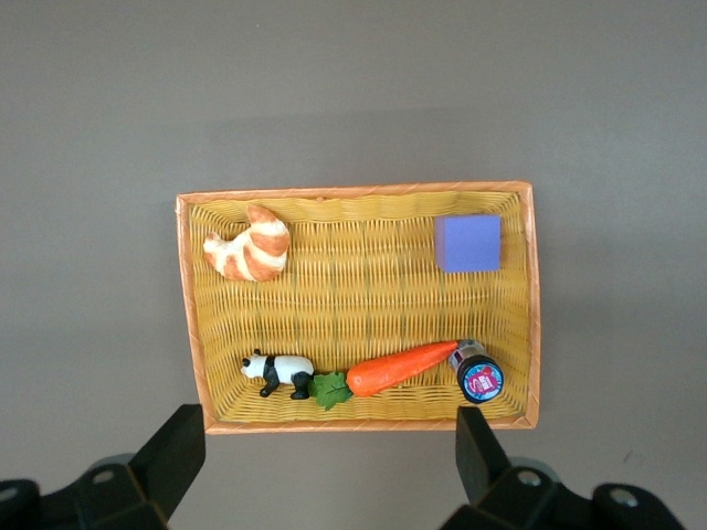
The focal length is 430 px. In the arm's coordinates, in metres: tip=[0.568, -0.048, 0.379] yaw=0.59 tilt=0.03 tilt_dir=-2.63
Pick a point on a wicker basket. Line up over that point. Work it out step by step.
Wicker basket: at (361, 292)
Spot straight below the gripper: (358, 293)
Offset right in the image ≈ 0.004 m
Offset up in the image ≈ 0.002 m
Image right, in the arm's axes = (cos(yaw), sin(yaw)) = (cos(0.59), sin(0.59)) = (0.831, 0.556)
Image up, in the arm's axes = (-sin(yaw), cos(yaw)) = (-0.556, 0.831)
Move = offset right * image right + offset up * image up = 0.004 * (0.831, 0.556) + 0.002 * (-0.556, 0.831) = (0.002, 0.004) m
New position = tip + move = (0.568, -0.048) + (0.002, 0.004) = (0.570, -0.044) m
Distance to move = sqrt(0.002^2 + 0.004^2) = 0.004 m
Lined up before moving (within 0.02 m)? 0.004 < 0.02, so yes
